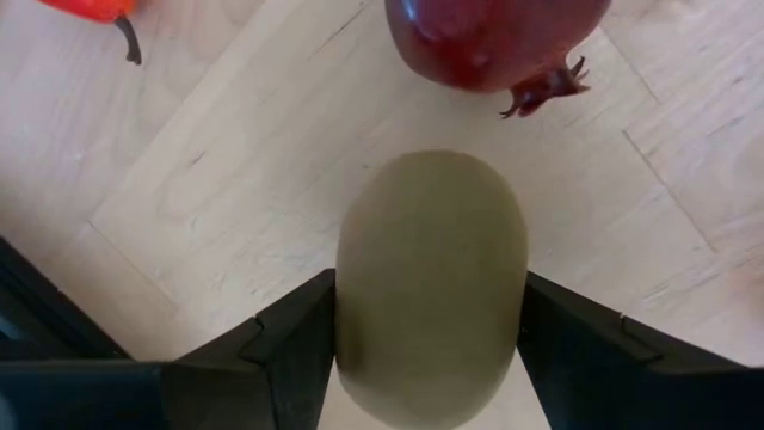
Question: Vector, fingertips to the dark red ball, camera axes x right, y down, z forward, inches.
Answer: (0.4, -2.0, -1.5)

